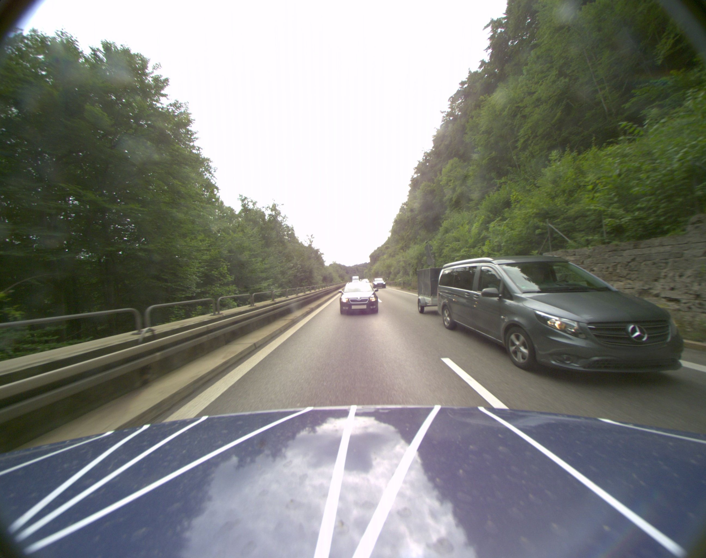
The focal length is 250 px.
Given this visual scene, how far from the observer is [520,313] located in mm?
5135

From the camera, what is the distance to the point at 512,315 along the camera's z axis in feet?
17.1

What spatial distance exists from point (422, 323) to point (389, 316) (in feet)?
7.44

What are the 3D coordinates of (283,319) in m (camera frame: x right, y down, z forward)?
(-2.97, 1.56, 10.34)

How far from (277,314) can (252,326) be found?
2194 millimetres

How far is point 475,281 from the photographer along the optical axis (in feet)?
27.0

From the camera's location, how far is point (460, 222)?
872 inches

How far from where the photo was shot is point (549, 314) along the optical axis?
5194 mm

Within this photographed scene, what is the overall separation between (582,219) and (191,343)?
14.2 metres

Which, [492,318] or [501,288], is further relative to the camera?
[501,288]

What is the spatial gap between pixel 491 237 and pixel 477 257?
1826 millimetres

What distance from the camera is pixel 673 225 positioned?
21.1 feet

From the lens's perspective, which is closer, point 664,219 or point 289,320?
point 664,219

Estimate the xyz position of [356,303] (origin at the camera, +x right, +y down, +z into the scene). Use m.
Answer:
(0.09, 1.09, 12.50)

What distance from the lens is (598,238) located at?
8735 millimetres

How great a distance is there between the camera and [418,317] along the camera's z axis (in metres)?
10.2

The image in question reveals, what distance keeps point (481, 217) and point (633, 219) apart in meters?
12.6

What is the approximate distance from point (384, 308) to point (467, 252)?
23.7ft

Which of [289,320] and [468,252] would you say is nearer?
[289,320]

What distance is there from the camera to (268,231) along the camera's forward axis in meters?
36.9

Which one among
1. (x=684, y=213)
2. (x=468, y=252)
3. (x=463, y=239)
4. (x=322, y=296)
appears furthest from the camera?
(x=322, y=296)

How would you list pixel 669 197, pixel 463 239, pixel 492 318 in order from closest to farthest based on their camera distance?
1. pixel 492 318
2. pixel 669 197
3. pixel 463 239

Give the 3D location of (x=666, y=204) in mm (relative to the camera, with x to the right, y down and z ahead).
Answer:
(8293, -2052, 6597)
